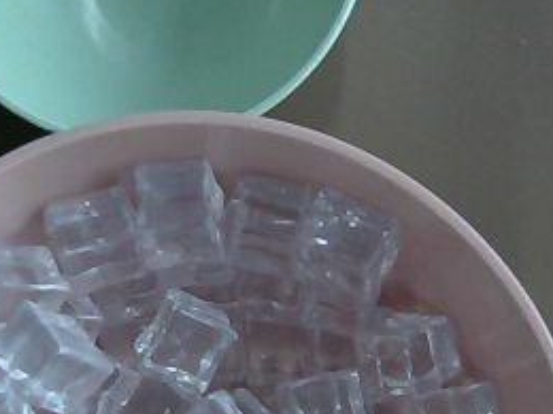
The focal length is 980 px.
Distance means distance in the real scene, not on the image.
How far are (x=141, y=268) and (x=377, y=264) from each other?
2.70 inches

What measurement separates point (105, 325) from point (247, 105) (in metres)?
0.078

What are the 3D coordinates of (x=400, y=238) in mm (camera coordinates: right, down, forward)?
(34, 9, 270)

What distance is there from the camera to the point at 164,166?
27.4 centimetres

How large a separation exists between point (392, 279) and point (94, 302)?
3.44 inches

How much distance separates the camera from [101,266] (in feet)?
0.936

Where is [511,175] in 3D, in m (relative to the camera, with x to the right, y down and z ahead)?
(0.081, -0.011, 0.338)

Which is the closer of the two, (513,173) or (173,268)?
(173,268)

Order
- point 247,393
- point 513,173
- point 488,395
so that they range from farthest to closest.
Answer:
1. point 513,173
2. point 247,393
3. point 488,395

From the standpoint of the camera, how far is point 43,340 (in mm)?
272

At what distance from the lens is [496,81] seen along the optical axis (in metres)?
0.341

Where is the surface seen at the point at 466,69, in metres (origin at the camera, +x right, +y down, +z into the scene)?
(0.065, -0.047, 0.343)

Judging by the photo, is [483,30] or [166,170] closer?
[166,170]

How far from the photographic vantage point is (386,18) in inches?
13.65

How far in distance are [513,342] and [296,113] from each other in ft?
0.426

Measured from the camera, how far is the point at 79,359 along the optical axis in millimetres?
272

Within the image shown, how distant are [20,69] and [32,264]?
0.067 meters

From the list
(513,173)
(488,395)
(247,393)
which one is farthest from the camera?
(513,173)

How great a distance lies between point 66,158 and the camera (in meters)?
0.259

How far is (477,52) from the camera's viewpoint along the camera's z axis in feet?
1.125

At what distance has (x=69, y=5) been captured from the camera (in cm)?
34.3
